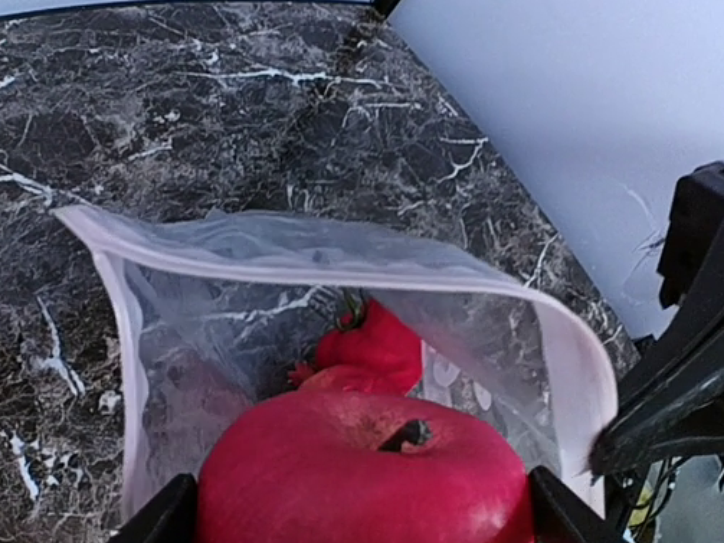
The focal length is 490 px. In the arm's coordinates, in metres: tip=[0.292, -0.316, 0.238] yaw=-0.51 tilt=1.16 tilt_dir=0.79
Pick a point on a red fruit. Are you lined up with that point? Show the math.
Red fruit: at (301, 499)
Going straight down, the gripper lands at: (363, 500)
Gap right in the image ≈ -0.022 m
Gap up in the image ≈ -0.003 m
Image right, in the arm's axes = (cos(yaw), sin(yaw)) = (cos(-0.51), sin(-0.51)) = (0.873, -0.488)
Image up, in the arm's axes = (-sin(yaw), cos(yaw)) = (0.488, 0.873)
Move = gap right * image right + gap up * image up = -0.022 * (0.873, -0.488) + (-0.003) * (0.488, 0.873) = (-0.021, 0.008) m
Target = tip + move = (0.292, -0.316) + (-0.021, 0.008) = (0.271, -0.308) m
Distance to move = sqrt((-0.021)^2 + 0.008^2) = 0.022 m
Lined up (within 0.02 m)? 0.022 >= 0.02, so no
